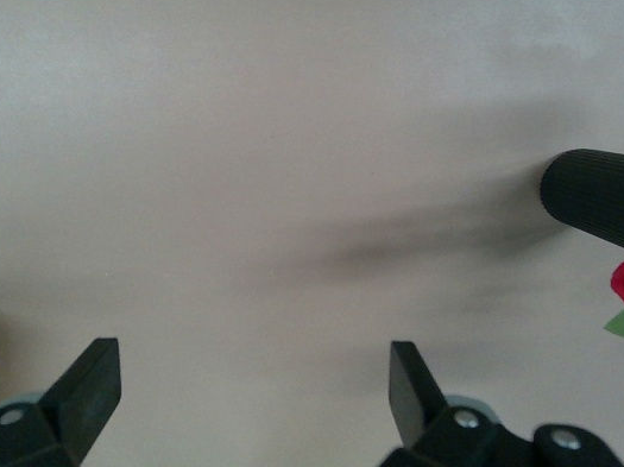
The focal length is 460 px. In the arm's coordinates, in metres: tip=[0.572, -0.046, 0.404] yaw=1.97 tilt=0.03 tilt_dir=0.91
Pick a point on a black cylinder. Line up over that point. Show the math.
Black cylinder: at (593, 190)
Where the gripper would land: (272, 185)
Error right in the picture ≈ 0.332 m
Error up in the picture ≈ 0.004 m
Picture right, in the arm's axes = (cos(yaw), sin(yaw)) = (cos(1.97), sin(1.97)) = (-0.389, 0.921)
Picture up, in the arm's axes = (-sin(yaw), cos(yaw)) = (-0.921, -0.389)
Move = error right × picture right + error up × picture up = 0.332 × (-0.389, 0.921) + 0.004 × (-0.921, -0.389) = (-0.133, 0.304) m
Goal = tip + move = (0.572, -0.046) + (-0.133, 0.304) = (0.439, 0.258) m
Length of the move = √((-0.133)² + 0.304²) = 0.332 m
Lined up before the move (within 0.02 m)? 0.332 ≥ 0.02, so no
